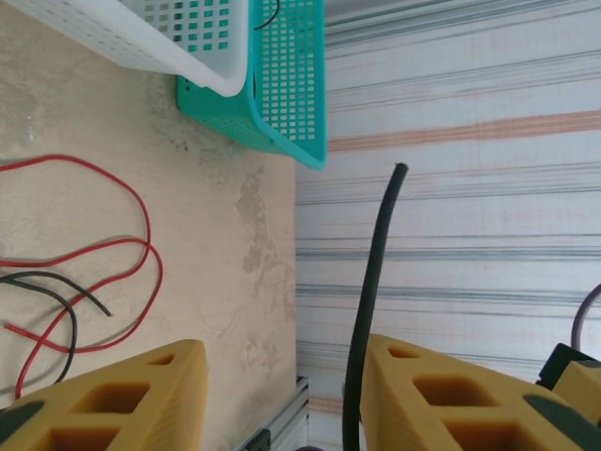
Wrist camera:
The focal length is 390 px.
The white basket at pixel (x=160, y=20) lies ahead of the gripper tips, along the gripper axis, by 324 mm.
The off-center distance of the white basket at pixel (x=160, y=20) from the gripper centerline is 107 mm left.
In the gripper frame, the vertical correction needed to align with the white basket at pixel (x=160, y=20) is 70 mm up.
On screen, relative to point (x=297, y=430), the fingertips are higher.
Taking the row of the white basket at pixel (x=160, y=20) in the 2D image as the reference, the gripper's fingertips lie below it.
